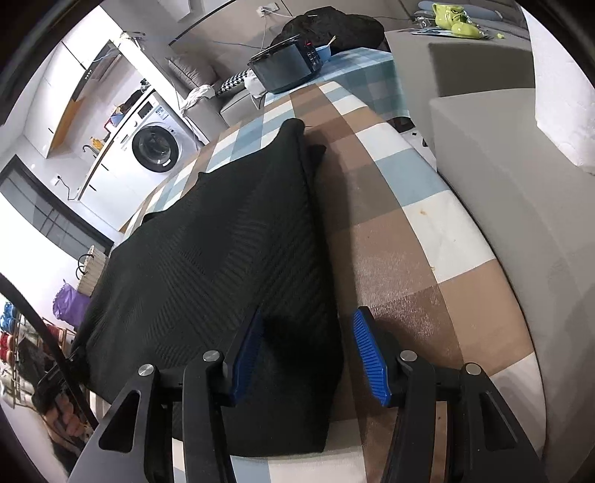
Report the depth value at the spot at pixel (349, 183). 19.7 cm
What's the distance to the spot at pixel (379, 373) from the camera position? 7.4 cm
The spot at pixel (375, 263) is how far from the camera? 14.9 cm
i need the depth for the spot at pixel (286, 176) 20.9 cm
